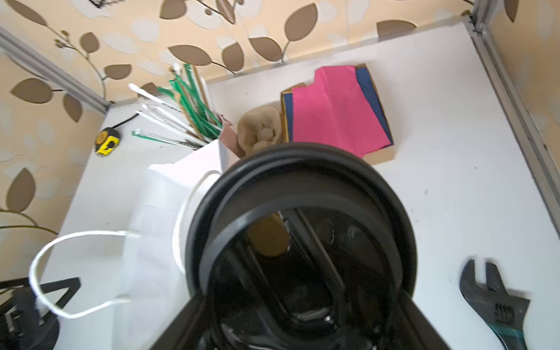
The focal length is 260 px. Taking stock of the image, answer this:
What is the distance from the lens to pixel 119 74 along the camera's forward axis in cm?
79.3

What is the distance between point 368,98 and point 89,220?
2.543 feet

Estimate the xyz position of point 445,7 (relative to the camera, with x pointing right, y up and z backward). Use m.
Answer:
(0.407, 0.383, -0.571)

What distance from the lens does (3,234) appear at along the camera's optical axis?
0.737 m

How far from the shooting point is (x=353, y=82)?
20.87 inches

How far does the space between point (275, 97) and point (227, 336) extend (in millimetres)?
617

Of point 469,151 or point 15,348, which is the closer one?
point 15,348

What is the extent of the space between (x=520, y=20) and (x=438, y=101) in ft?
0.601

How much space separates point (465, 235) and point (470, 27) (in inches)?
17.56

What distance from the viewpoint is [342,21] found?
0.615 m

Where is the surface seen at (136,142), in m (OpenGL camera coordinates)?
(-0.428, 0.096, -0.795)

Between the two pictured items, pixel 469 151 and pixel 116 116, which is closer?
pixel 469 151

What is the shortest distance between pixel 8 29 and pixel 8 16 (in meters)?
0.045

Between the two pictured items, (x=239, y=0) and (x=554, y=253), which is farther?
(x=239, y=0)

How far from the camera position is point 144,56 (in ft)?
2.397

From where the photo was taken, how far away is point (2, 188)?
73.5 cm

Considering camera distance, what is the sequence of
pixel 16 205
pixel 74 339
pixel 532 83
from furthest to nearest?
pixel 16 205 > pixel 74 339 > pixel 532 83

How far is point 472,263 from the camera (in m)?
0.383

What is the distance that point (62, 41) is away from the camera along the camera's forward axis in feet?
2.301

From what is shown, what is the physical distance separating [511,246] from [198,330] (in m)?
0.485

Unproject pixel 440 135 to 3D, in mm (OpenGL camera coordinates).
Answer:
(314, 72, -473)

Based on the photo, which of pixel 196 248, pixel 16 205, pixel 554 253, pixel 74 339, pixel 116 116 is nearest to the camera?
pixel 196 248

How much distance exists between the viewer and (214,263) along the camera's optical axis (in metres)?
0.083
